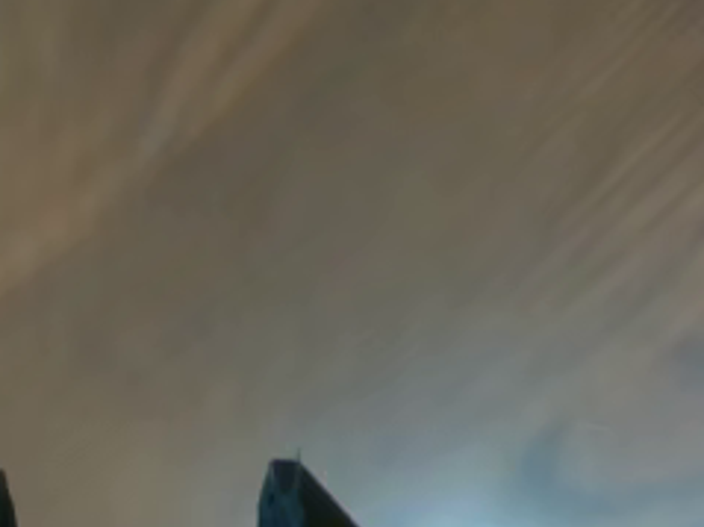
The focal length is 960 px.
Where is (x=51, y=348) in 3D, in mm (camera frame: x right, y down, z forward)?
(-138, 40, 428)

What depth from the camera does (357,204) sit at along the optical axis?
401mm

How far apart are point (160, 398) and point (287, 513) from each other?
13.72 inches

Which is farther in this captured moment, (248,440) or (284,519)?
(248,440)

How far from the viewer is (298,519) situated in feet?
0.267

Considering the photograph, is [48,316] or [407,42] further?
[48,316]

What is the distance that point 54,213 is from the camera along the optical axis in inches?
16.66

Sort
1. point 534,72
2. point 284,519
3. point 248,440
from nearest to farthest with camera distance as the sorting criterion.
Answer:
point 284,519 → point 534,72 → point 248,440

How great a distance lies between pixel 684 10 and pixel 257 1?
161 mm

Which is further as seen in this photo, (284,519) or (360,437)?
(360,437)

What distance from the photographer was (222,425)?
1.366 feet

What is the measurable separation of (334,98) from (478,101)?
56mm

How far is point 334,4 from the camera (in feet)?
1.302

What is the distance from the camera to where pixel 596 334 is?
38.9cm

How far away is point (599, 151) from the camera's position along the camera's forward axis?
0.385 meters

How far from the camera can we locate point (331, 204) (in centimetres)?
40.3

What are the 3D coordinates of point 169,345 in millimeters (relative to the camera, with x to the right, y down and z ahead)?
(-80, 36, 418)

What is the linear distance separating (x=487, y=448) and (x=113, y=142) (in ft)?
0.658

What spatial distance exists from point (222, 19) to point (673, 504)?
0.837 feet

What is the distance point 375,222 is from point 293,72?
7.1cm

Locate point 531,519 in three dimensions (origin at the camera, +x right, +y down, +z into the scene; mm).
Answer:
(65, 97, 398)

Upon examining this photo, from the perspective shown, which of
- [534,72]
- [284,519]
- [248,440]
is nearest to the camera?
[284,519]

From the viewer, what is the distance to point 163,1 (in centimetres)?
40.8
